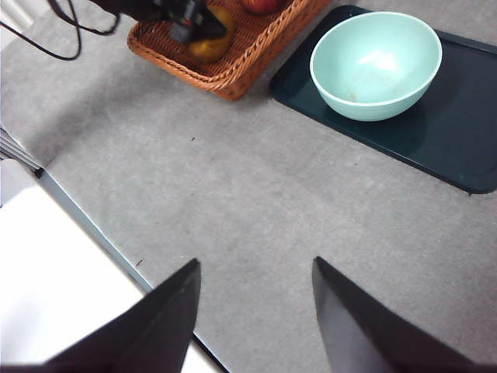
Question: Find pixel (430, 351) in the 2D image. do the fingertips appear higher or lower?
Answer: higher

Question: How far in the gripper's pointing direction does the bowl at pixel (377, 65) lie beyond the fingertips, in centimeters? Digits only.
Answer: 31

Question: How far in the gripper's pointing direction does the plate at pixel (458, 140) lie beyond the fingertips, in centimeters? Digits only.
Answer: 23

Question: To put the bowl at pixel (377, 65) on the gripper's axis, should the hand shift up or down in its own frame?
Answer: up

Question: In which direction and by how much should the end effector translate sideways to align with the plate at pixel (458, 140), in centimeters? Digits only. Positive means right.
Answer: 19

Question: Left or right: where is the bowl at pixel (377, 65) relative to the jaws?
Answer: right

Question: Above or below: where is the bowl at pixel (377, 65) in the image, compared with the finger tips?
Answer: above

